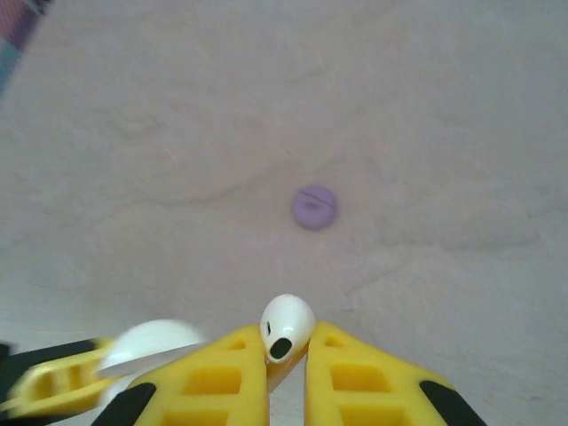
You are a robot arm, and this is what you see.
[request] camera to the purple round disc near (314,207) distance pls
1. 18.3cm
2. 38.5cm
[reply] 2.
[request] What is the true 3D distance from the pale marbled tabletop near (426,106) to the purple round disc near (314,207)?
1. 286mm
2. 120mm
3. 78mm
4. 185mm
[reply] 4.
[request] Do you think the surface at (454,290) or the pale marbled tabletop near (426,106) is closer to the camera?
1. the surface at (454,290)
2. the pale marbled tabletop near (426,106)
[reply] 1.
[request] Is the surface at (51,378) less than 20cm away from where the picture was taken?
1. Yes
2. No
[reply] 1.
